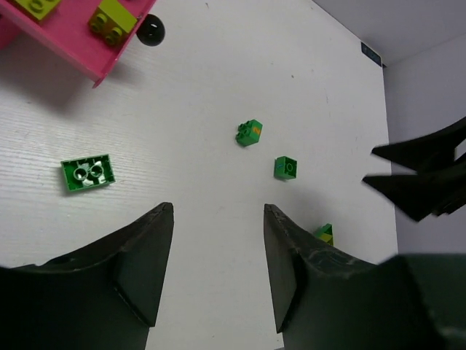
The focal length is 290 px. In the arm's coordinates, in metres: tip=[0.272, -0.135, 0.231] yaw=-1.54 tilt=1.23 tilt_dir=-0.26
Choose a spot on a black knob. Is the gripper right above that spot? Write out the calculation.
Black knob: at (151, 32)
Where the gripper would land: (101, 229)
Error right in the image ≈ 0.002 m
Error up in the image ≈ 0.193 m
Image right, in the arm's axes = (cos(yaw), sin(yaw)) = (cos(-1.54), sin(-1.54)) = (0.031, -1.000)
Image up, in the arm's axes = (-sin(yaw), cos(yaw)) = (1.000, 0.031)
Move = error right × image right + error up × image up = 0.002 × (0.031, -1.000) + 0.193 × (1.000, 0.031) = (0.193, 0.004) m
Goal = tip + move = (0.272, -0.135) + (0.193, 0.004) = (0.465, -0.131) m
Distance to move = √(0.193² + 0.004²) = 0.193 m
Lined up (within 0.02 m)? 0.193 ≥ 0.02, so no
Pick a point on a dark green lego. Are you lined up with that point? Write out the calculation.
Dark green lego: at (89, 171)
Where the gripper would land: (101, 229)
Error right in the image ≈ -0.024 m
Error up in the image ≈ 0.057 m
Image right, in the arm's axes = (cos(yaw), sin(yaw)) = (cos(-1.54), sin(-1.54)) = (0.031, -1.000)
Image up, in the arm's axes = (-sin(yaw), cos(yaw)) = (1.000, 0.031)
Move = error right × image right + error up × image up = -0.024 × (0.031, -1.000) + 0.057 × (1.000, 0.031) = (0.056, 0.026) m
Goal = tip + move = (0.272, -0.135) + (0.056, 0.026) = (0.328, -0.109) m
Distance to move = √(0.056² + 0.026²) = 0.062 m
Lined up (within 0.02 m)? 0.062 ≥ 0.02, so no
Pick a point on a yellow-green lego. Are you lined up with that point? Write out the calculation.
Yellow-green lego: at (112, 21)
Where the gripper would land: (101, 229)
Error right in the image ≈ -0.036 m (measured in the arm's xy plane; from this camera angle, the point appears right of the landing spot)
Error up in the image ≈ 0.180 m
Image right, in the arm's axes = (cos(yaw), sin(yaw)) = (cos(-1.54), sin(-1.54)) = (0.031, -1.000)
Image up, in the arm's axes = (-sin(yaw), cos(yaw)) = (1.000, 0.031)
Move = error right × image right + error up × image up = -0.036 × (0.031, -1.000) + 0.180 × (1.000, 0.031) = (0.179, 0.042) m
Goal = tip + move = (0.272, -0.135) + (0.179, 0.042) = (0.451, -0.093) m
Distance to move = √(0.179² + 0.042²) = 0.184 m
Lined up (within 0.02 m)? 0.184 ≥ 0.02, so no
